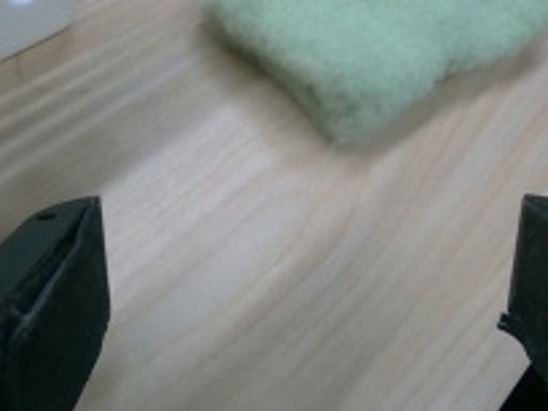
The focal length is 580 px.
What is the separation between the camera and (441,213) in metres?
0.15

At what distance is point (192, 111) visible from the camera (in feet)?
0.47

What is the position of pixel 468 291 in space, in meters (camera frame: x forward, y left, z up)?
(0.137, -0.045, -0.020)

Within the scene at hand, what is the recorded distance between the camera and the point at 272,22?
0.15 meters

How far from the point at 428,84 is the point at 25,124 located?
0.328 feet

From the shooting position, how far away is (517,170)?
15.8 cm

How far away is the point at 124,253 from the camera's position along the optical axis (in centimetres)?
12.2

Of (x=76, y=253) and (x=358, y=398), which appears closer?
(x=76, y=253)

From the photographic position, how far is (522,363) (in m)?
0.13

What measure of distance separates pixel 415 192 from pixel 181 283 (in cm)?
6.4

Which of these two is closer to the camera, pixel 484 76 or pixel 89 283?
pixel 89 283

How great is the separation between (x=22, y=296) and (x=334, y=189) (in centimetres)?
9.0

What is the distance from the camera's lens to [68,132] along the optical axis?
13.3cm

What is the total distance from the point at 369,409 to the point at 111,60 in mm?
102

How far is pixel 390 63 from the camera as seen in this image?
146 mm

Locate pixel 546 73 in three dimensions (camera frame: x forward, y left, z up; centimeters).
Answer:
(18.0, -8.5, 4.1)

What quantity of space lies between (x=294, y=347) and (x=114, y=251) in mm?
43

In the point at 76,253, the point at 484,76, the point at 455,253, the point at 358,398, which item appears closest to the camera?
the point at 76,253

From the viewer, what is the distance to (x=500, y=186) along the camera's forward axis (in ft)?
0.51

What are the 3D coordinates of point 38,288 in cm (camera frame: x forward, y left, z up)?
(6.7, 2.7, -1.0)

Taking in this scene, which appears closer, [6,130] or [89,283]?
[89,283]

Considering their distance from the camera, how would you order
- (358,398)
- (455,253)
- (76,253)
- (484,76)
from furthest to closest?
(484,76)
(455,253)
(358,398)
(76,253)
